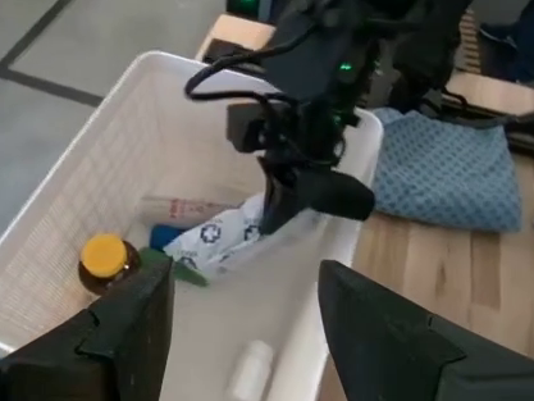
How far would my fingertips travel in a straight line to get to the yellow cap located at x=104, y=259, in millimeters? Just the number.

372

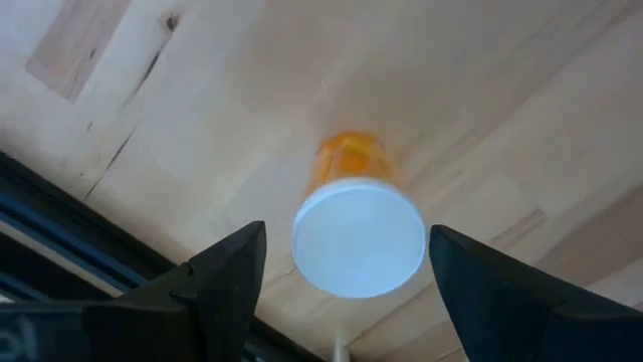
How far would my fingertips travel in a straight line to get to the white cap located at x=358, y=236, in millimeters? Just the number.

5

